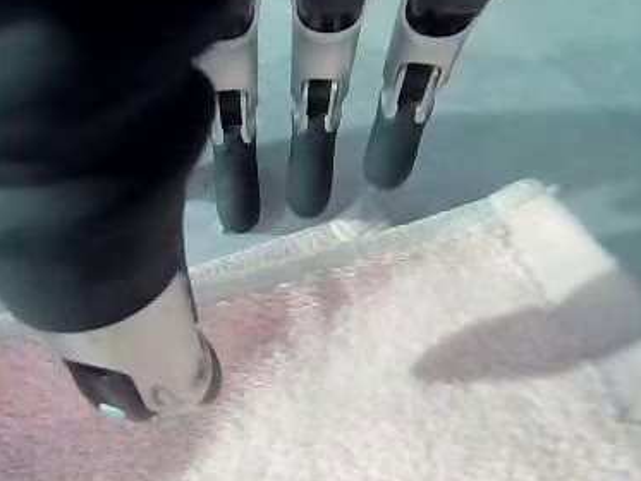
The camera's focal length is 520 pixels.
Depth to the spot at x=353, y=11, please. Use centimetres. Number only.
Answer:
11.9
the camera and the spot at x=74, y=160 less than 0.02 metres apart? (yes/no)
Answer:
no
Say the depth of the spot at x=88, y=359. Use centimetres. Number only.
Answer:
6.2
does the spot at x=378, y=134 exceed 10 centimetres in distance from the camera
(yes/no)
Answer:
yes
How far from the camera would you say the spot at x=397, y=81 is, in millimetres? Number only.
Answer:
142
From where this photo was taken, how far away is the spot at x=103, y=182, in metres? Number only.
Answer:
0.048
